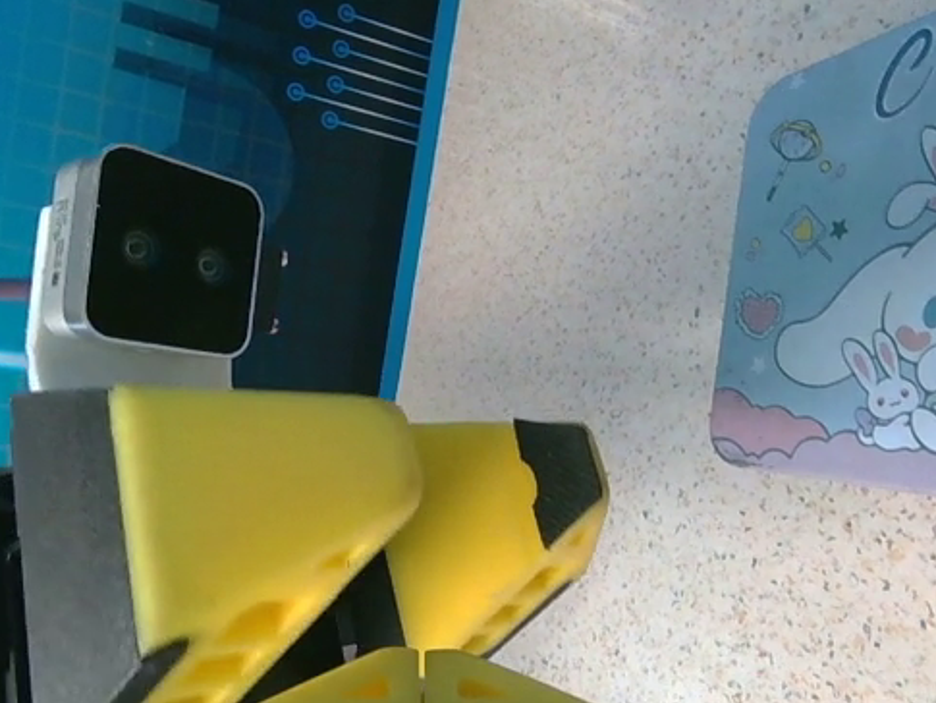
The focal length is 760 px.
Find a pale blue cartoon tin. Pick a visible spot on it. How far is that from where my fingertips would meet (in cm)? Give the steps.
Where the fingertips would meet: pixel (425, 686), depth ≈ 9.3 cm
Pale blue cartoon tin: pixel (877, 344), depth ≈ 20.4 cm
Forward = object depth - fingertip depth = 20.4 - 9.3 = 11.1 cm
Right of the fingertips ≈ 12.5 cm
Down from the fingertips ≈ -5.1 cm
Total distance = √(forward² + right² + down²) = √(11.1² + 12.5² + (-5.1)²) = 17.5 cm
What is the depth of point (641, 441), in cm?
40.1
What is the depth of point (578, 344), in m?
0.467
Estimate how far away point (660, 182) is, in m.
0.415
